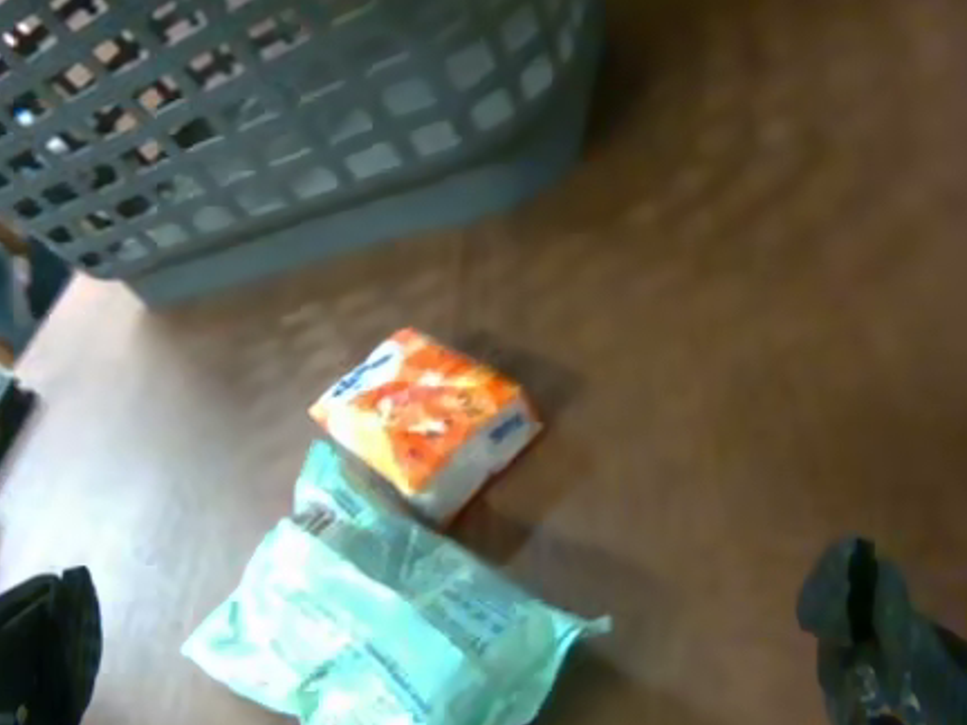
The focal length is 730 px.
the pale green packet in-plane gripper correction (centimeters; count left and down as positive) ... 1.6, 6.4
end effector to the pale green packet axial (centimeters) ... 6.1
